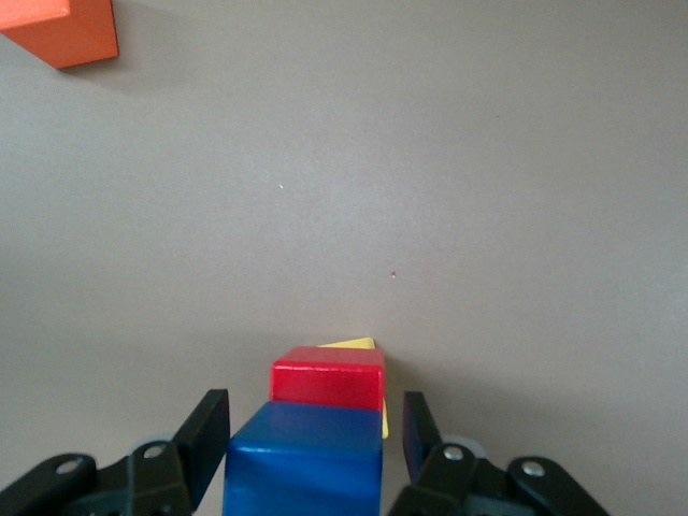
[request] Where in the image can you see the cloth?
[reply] cloth not found
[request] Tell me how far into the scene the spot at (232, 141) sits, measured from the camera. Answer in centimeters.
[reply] 28.6
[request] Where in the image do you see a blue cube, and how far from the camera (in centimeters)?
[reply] (305, 457), 12.9 centimetres
